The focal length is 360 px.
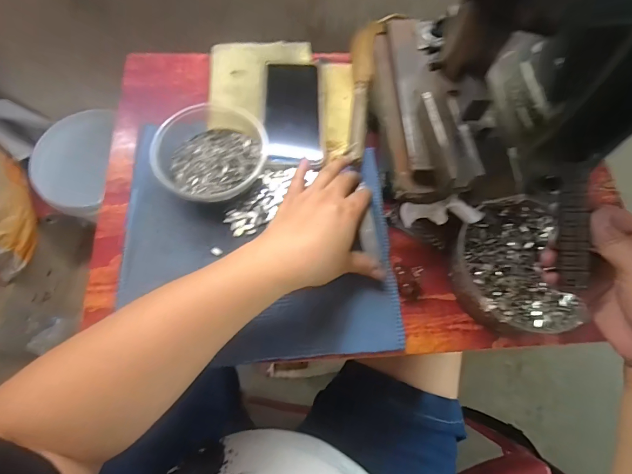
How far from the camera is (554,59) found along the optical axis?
1.044 feet

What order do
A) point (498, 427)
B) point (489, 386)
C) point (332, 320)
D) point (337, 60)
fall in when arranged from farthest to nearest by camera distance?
point (489, 386) → point (498, 427) → point (337, 60) → point (332, 320)

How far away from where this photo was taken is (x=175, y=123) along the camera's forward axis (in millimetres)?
374

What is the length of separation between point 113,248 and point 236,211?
0.140 m

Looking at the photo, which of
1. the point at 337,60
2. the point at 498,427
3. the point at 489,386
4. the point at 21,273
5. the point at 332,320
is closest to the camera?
the point at 332,320

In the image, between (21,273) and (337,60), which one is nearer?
(337,60)

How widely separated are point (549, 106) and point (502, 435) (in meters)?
0.678

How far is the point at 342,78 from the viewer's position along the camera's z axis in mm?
475

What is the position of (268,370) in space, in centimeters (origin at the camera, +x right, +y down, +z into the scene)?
(-13.8, 38.7, 103.3)

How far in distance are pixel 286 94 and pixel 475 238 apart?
564 mm

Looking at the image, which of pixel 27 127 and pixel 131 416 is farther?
pixel 27 127

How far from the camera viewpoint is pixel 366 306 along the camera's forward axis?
1.151 feet

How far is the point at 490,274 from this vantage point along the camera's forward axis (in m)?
0.348

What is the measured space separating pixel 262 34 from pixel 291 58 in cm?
25.4

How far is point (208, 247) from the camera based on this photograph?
36.7 centimetres

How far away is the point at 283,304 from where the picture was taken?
13.21 inches

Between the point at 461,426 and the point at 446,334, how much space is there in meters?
0.192

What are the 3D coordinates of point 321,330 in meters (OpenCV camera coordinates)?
(0.005, 0.090, 0.343)

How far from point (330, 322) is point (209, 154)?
22.2 centimetres

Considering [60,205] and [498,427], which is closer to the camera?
[498,427]

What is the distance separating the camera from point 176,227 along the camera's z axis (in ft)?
1.234

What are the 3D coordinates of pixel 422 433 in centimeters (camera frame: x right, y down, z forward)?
(12.8, 23.7, 42.7)

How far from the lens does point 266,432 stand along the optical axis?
0.400 m
